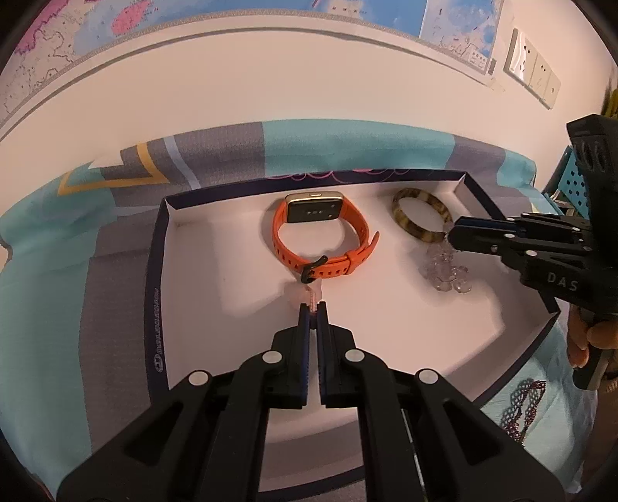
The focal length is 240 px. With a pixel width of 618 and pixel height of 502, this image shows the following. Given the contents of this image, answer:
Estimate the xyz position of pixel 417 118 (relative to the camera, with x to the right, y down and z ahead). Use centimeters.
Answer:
(13.2, -16.2, 24.1)

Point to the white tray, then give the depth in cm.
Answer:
(185,247), 15.3 cm

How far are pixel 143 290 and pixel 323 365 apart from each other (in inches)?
5.10

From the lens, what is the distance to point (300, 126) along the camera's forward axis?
0.677 feet

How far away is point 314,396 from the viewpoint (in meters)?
0.11

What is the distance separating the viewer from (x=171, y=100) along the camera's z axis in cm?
15.5

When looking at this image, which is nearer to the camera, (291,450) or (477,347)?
(291,450)

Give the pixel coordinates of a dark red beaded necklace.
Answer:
[518,405]

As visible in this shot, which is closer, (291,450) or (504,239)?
(291,450)

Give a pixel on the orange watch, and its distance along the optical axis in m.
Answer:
[320,239], 0.171 m

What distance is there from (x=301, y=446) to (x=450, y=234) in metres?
0.17

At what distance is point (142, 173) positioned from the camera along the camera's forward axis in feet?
0.58

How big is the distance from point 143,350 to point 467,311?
0.739 ft

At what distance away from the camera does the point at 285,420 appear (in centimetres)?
9.9

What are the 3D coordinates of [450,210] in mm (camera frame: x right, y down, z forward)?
(146, -40, 215)

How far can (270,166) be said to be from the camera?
0.22 meters

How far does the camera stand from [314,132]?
211 mm

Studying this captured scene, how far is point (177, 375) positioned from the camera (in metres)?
0.10

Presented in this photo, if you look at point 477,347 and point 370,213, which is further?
point 370,213

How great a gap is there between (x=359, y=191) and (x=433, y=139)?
0.514 ft
